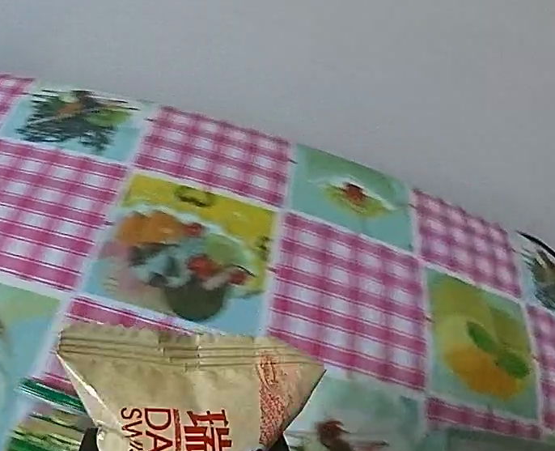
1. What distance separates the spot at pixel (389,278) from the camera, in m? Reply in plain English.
The z-distance from the camera to the spot at pixel (389,278) is 0.380 metres.
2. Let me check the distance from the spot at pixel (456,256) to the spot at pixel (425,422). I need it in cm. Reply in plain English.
A straight line from the spot at pixel (456,256) to the spot at pixel (425,422) would be 17.1 centimetres long.
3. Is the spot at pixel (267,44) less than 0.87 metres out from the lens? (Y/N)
Y
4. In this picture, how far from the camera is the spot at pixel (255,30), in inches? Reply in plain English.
In camera coordinates, the spot at pixel (255,30) has a depth of 15.8 inches.
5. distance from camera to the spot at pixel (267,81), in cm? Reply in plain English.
The spot at pixel (267,81) sits 42.8 centimetres from the camera.
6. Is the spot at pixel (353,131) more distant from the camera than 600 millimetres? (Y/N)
N
